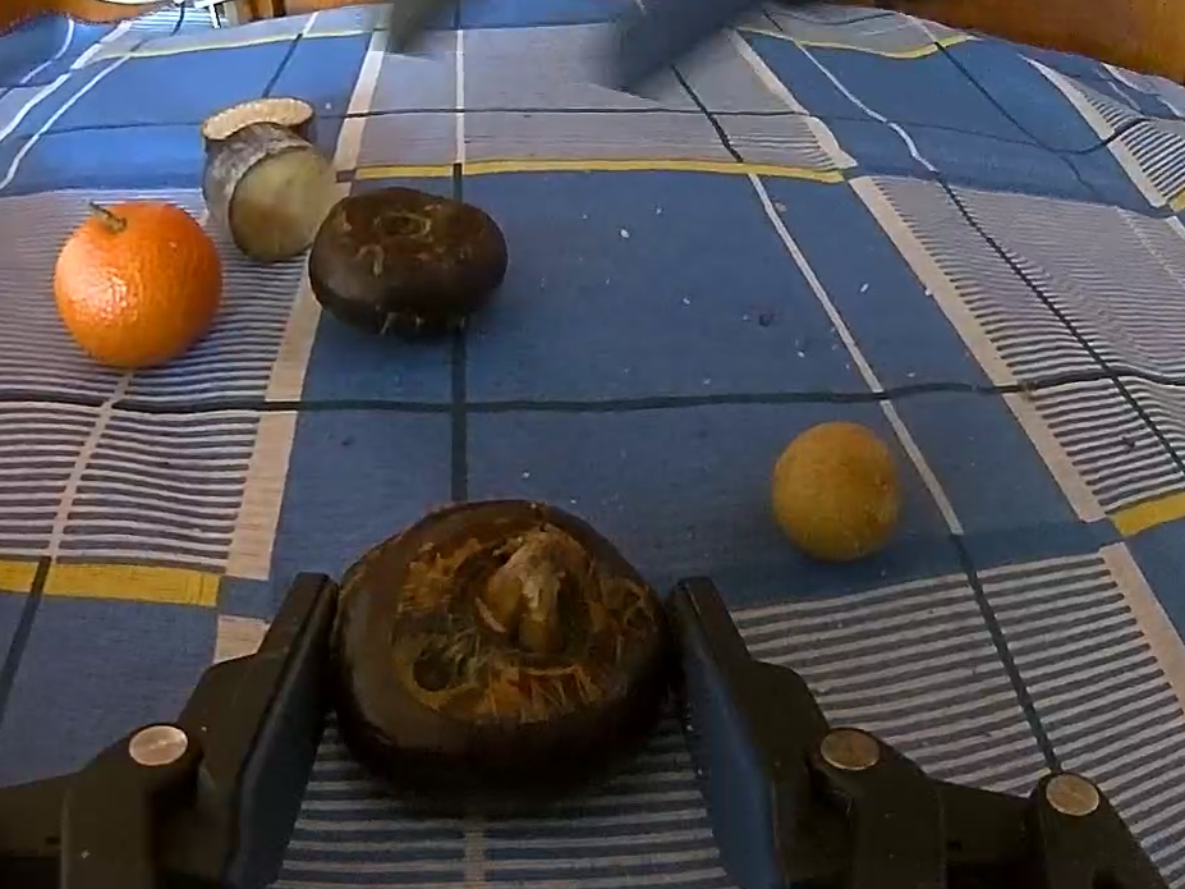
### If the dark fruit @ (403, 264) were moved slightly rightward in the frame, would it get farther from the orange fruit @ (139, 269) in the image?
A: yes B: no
A

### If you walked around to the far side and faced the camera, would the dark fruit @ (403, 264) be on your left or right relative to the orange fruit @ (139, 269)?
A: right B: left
B

